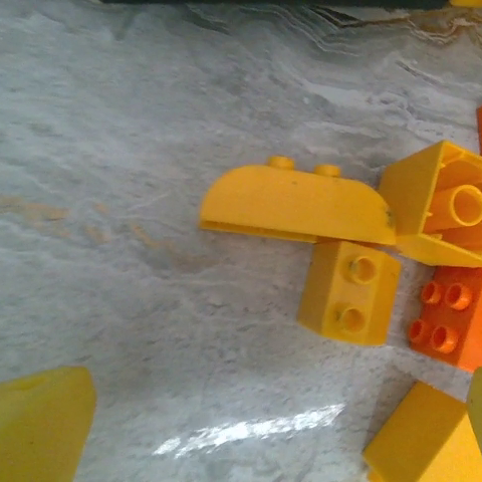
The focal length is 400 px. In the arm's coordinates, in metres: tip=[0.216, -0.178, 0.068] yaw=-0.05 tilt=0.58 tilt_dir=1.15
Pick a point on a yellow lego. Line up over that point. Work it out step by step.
Yellow lego: at (452, 198)
Going straight down, the gripper lands at: (245, 348)
Gap right in the image ≈ 0.059 m
Gap up in the image ≈ 0.051 m
Image right, in the arm's axes = (cos(yaw), sin(yaw)) = (cos(-0.05), sin(-0.05)) = (0.999, -0.050)
Image up, in the arm's axes = (-sin(yaw), cos(yaw)) = (0.050, 0.999)
Move = gap right × image right + gap up × image up = 0.059 × (0.999, -0.050) + 0.051 × (0.050, 0.999) = (0.061, 0.048) m
New position = tip + move = (0.216, -0.178) + (0.061, 0.048) = (0.277, -0.130) m
Distance to move = √(0.061² + 0.048²) = 0.078 m
Already lined up (within 0.02 m)? 0.078 ≥ 0.02, so no
